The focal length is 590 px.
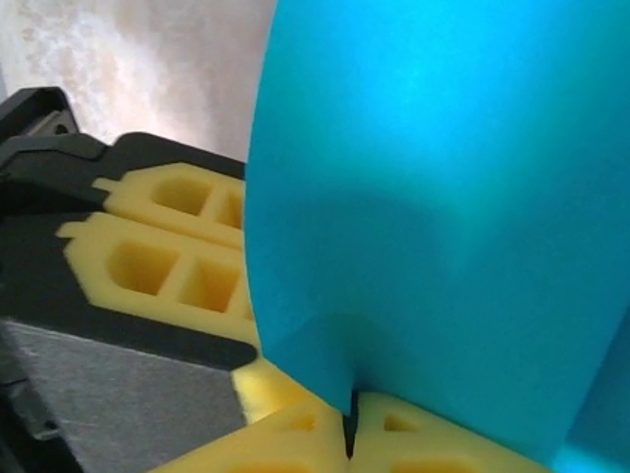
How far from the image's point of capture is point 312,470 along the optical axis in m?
0.07

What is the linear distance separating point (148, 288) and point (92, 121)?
0.769 feet

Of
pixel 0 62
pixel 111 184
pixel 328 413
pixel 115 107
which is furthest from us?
pixel 0 62

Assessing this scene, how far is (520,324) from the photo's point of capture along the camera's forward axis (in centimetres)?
6.6

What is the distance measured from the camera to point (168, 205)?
11.6 cm

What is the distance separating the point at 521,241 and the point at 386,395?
3.6 cm

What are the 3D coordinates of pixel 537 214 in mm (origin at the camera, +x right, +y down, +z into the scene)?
(23, -2, 60)

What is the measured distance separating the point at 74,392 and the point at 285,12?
6.8 cm

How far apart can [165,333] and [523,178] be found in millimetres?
56

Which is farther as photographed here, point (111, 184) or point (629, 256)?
point (111, 184)

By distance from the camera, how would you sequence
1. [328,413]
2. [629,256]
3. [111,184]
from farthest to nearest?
[111,184]
[328,413]
[629,256]

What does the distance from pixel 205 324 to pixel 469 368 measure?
1.60 inches

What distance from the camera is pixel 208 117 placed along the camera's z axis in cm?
18.1

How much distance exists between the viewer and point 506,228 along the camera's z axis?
0.202ft

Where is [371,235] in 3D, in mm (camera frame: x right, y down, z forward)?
(7, 0, 68)

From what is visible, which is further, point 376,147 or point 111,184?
point 111,184

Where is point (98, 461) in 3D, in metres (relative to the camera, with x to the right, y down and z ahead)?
(-0.038, 0.039, 0.107)

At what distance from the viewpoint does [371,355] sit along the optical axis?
0.08m

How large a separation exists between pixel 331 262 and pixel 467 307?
0.056ft

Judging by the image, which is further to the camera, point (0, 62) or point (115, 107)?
point (0, 62)

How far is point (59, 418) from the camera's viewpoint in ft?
0.33

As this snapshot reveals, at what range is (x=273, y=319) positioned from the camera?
0.08 meters

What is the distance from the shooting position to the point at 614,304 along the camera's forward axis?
6.4cm
